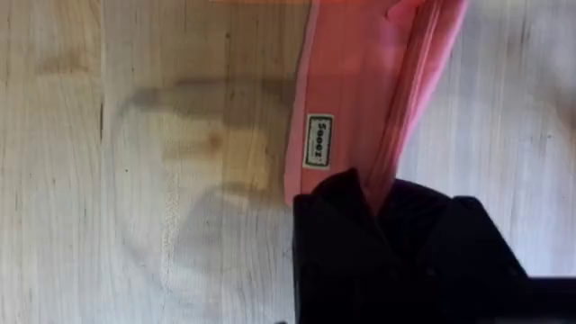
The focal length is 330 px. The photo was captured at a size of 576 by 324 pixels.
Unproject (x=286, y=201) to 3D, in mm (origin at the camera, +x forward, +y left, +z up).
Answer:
(260, -1, -28)

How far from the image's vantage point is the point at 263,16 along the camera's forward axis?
0.849ft

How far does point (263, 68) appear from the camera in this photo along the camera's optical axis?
26.0cm

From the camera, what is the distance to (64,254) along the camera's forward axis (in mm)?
252

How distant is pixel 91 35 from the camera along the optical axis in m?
0.247

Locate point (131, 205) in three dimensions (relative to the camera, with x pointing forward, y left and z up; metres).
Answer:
(0.255, 0.120, -0.031)

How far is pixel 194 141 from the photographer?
0.258 meters

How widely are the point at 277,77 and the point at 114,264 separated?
7.66 inches

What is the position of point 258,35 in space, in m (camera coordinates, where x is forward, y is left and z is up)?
(0.259, 0.021, 0.103)

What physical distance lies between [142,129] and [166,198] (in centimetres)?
5.7

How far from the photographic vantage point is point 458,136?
278 millimetres

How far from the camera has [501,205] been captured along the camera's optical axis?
0.284m

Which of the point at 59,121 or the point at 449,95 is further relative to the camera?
the point at 449,95

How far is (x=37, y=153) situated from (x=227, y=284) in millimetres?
176

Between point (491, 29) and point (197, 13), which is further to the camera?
point (491, 29)

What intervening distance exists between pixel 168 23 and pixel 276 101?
0.332 ft

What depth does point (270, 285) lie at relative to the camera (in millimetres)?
269

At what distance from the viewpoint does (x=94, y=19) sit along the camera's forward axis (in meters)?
0.247

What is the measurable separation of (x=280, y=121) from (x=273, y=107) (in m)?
0.013

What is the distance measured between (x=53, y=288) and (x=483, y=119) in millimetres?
374

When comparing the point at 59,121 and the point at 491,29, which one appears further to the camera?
the point at 491,29
